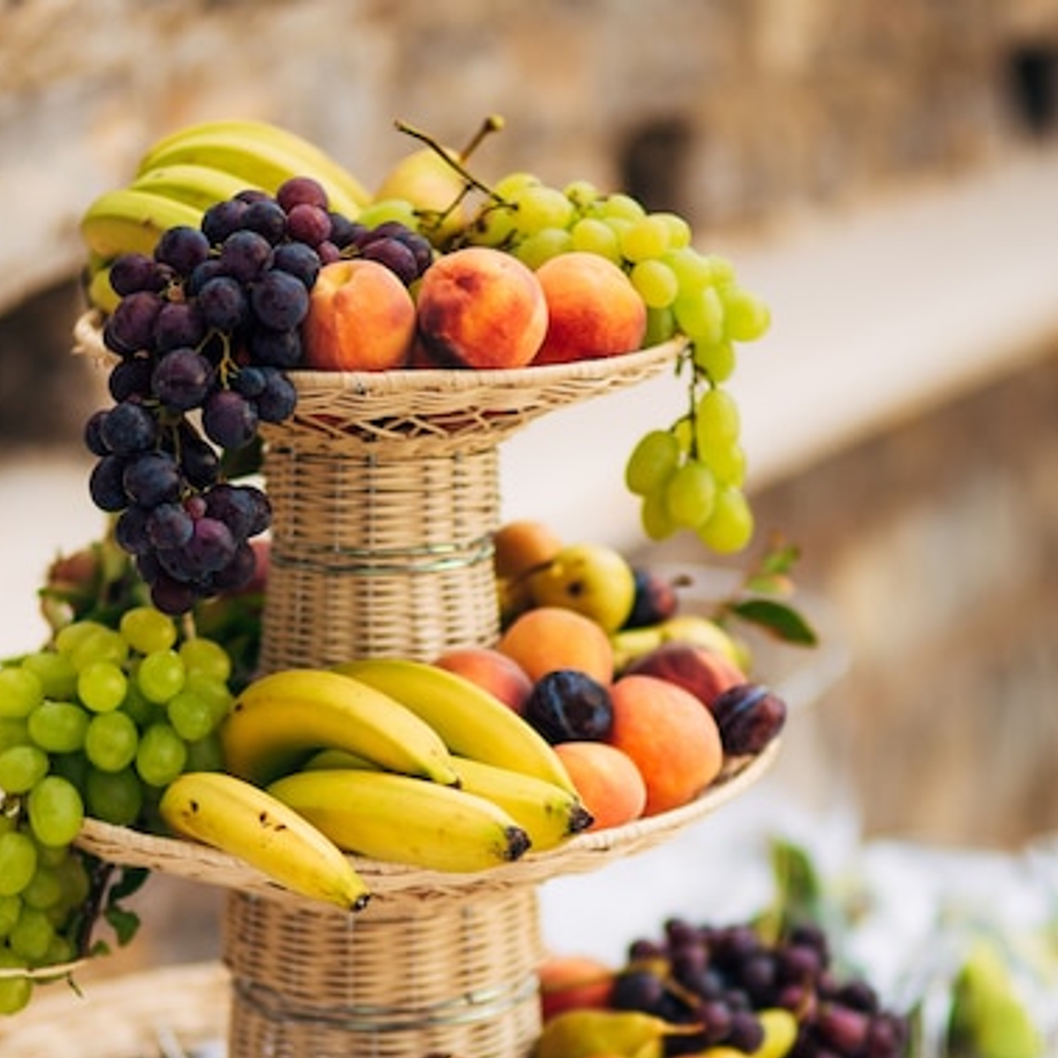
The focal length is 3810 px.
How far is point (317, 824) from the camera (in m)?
1.782
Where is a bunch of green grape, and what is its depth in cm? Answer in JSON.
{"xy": [65, 779], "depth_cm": 183.3}
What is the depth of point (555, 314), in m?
1.810
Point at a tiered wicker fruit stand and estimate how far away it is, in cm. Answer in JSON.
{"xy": [345, 1020], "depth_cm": 194.3}
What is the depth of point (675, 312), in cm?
187.4
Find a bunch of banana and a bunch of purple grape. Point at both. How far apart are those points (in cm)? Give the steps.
Bunch of banana: pixel (373, 776), depth ≈ 177.5 cm
Bunch of purple grape: pixel (214, 379), depth ≈ 172.4 cm
Difference across the image ≈ 19.2 cm
Depth difference = 177.5 - 172.4 = 5.1 cm
Total distance = √(difference across the image² + depth difference²) = √(19.2² + 5.1²) = 19.9 cm
